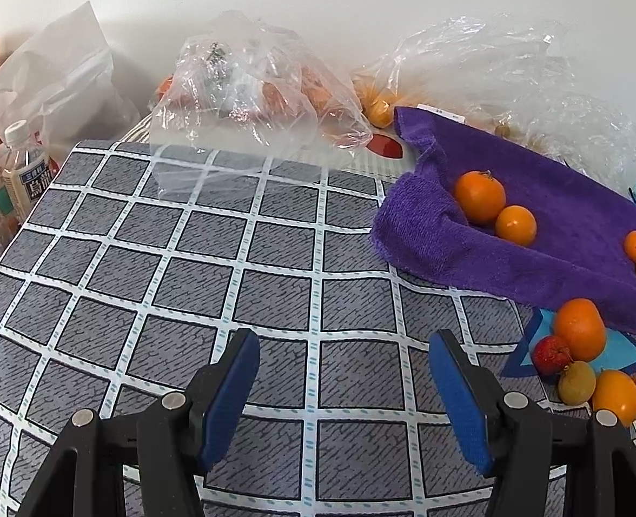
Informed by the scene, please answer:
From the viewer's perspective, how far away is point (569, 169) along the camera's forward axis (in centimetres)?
30.0

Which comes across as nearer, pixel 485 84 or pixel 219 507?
pixel 219 507

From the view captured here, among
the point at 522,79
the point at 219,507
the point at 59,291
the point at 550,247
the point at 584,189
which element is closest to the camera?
the point at 219,507

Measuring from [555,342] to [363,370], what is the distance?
11.0 cm

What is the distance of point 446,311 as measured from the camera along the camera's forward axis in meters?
0.18

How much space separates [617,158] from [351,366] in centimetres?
53.0

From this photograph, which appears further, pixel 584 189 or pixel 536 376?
pixel 584 189

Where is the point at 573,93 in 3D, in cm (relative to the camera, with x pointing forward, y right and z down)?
(32.8, 36.3, -23.7)

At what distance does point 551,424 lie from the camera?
0.06m

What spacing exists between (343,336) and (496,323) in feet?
0.31

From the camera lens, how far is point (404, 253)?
0.18m

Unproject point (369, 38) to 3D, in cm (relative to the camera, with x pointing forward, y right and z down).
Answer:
(36.5, 6.2, -29.0)

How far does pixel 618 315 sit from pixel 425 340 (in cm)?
16.6

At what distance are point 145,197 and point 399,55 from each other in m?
0.32

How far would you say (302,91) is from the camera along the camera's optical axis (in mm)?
269

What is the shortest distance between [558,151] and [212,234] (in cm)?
40.4

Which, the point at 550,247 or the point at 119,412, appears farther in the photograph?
the point at 550,247

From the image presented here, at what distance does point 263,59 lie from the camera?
27.1cm

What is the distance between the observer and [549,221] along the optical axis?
0.851 ft

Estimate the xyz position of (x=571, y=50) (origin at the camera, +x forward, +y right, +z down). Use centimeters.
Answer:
(31.6, 37.6, -31.6)

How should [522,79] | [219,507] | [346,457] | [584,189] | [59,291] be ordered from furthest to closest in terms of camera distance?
[522,79], [584,189], [59,291], [346,457], [219,507]

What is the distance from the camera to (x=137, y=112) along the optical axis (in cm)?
40.3

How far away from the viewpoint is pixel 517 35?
265 millimetres
